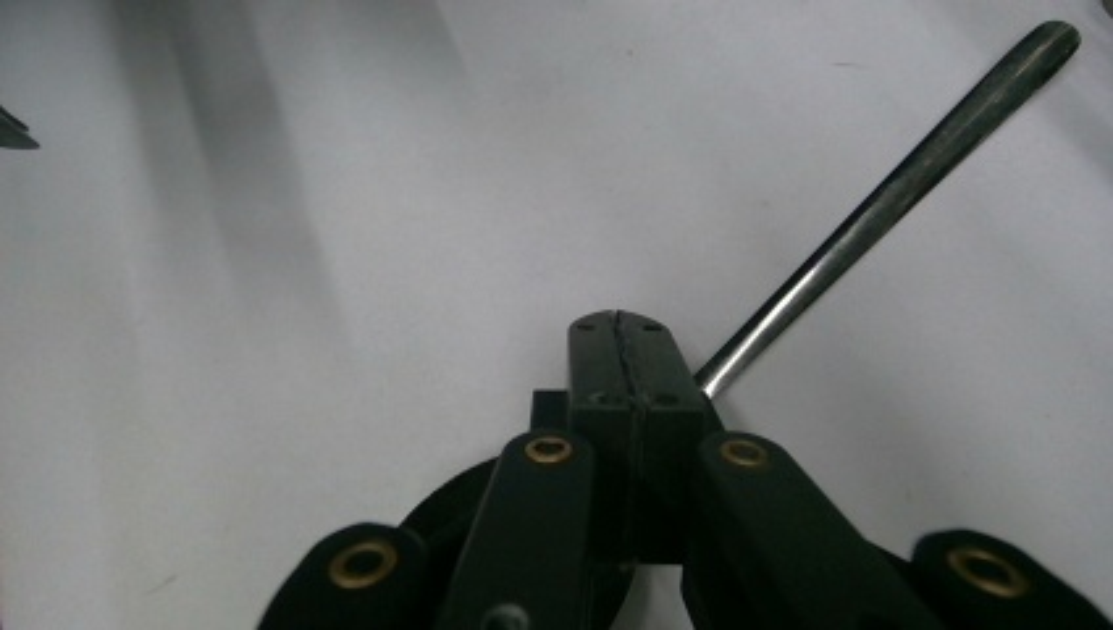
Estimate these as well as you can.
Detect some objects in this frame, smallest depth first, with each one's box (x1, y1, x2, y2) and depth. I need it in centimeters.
- black plastic part: [911, 530, 1113, 630], 6.1 cm
- black plastic part: [436, 430, 596, 630], 6.2 cm
- black plastic part: [682, 433, 942, 630], 6.4 cm

